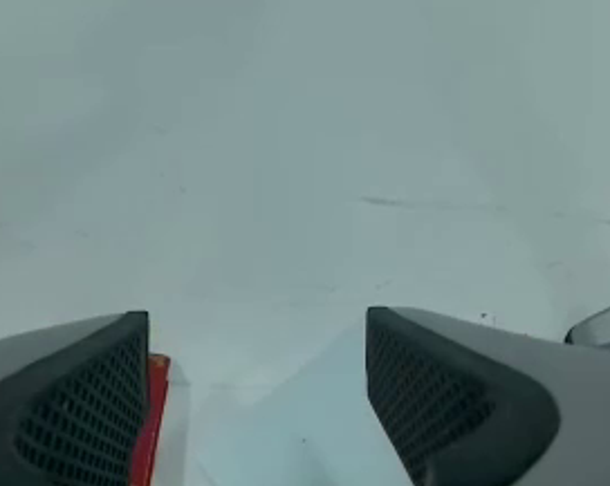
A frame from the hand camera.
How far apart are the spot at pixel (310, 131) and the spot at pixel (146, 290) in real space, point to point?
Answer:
approximately 32.4 centimetres
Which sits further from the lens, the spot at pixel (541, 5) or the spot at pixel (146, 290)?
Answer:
the spot at pixel (541, 5)
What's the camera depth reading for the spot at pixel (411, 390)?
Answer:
approximately 8.5 centimetres
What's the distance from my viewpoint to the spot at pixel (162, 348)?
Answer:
approximately 46.5 centimetres
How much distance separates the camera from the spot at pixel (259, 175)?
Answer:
approximately 46.2 centimetres
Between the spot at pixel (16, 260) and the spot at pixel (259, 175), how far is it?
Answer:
approximately 36.6 centimetres
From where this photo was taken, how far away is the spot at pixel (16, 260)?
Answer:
approximately 38.2 centimetres
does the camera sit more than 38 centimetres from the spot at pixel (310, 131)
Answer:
yes
